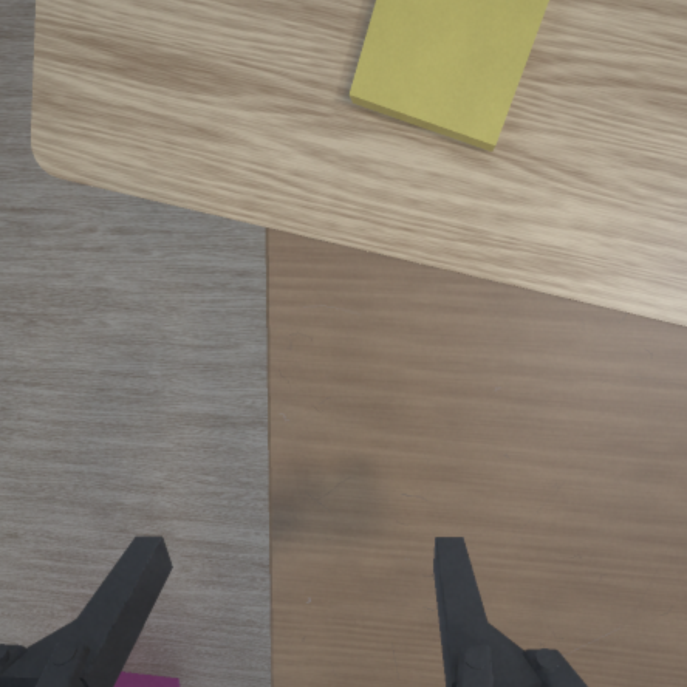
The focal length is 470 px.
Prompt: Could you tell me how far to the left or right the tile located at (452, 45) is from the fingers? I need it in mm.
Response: right by 46 mm

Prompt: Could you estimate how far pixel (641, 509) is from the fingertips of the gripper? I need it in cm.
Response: approximately 14.5 cm

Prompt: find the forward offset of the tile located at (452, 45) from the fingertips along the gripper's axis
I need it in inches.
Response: approximately 3.8 in

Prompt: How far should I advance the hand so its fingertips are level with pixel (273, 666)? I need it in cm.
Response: approximately 4.0 cm

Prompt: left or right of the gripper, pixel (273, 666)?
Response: left

